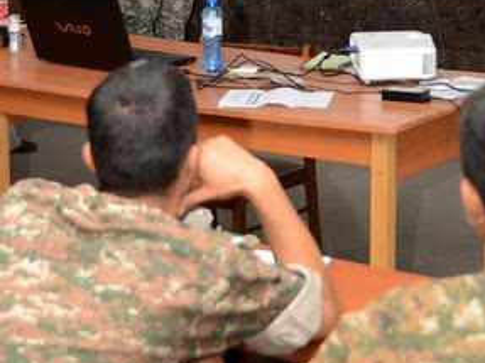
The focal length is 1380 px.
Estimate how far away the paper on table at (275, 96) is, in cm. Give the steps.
Endpoints: (221, 97), (333, 98)
True span ≈ 33.4 cm
Apparent span = √((333 - 221)² + (98 - 97)²) = 112 px
Depth = focal length · true span / apparent span = 1380 · 33.4 / 112 = 411.5 cm
